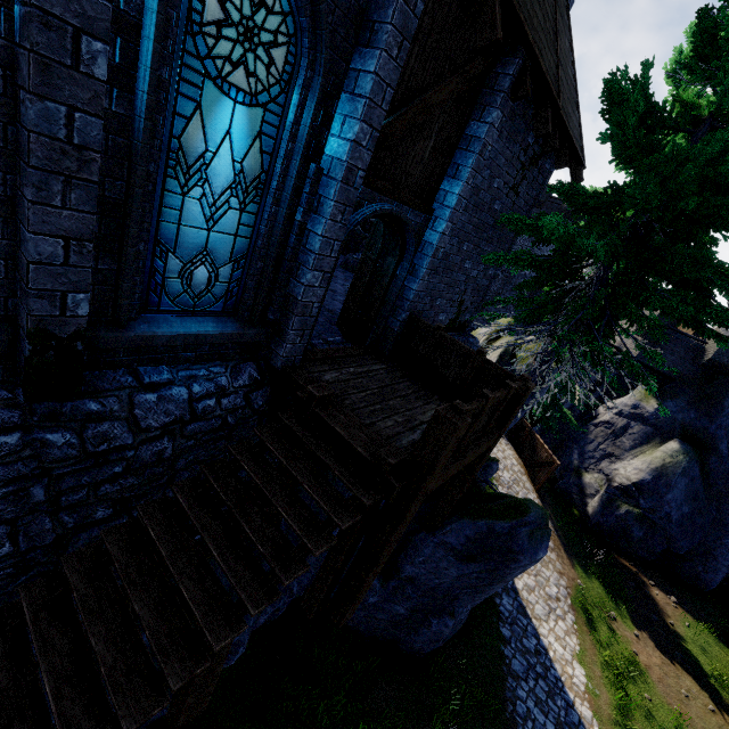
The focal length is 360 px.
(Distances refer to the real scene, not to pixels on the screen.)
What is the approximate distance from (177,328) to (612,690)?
17.2 m

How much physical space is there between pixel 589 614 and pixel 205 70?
783 inches

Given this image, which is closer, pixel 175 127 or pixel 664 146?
pixel 175 127

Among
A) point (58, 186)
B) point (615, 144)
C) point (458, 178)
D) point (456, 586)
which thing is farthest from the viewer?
point (456, 586)

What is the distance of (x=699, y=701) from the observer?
13.0 m

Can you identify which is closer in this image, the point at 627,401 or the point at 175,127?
the point at 175,127

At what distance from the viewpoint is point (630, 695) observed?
12.2 metres

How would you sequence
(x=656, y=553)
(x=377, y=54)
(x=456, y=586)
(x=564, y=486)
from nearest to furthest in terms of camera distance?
(x=377, y=54), (x=456, y=586), (x=656, y=553), (x=564, y=486)

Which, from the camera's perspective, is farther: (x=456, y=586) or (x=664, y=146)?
(x=456, y=586)

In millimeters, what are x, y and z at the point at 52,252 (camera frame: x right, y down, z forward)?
(-2599, -936, 3041)

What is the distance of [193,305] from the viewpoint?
4.76 metres

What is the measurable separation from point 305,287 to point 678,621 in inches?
861

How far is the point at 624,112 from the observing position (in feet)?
22.7

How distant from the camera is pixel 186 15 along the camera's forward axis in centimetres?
322

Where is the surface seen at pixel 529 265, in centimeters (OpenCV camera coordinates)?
(373, -223, 825)

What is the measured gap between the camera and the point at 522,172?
357 inches

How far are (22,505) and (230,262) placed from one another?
3497 mm

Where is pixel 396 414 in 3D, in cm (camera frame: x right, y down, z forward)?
(55, 83, 612)

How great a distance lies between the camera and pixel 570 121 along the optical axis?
343 inches

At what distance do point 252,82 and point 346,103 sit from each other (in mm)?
1203

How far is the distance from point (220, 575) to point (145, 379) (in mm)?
3537

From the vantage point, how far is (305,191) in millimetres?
4895

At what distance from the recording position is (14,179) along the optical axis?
9.72 ft
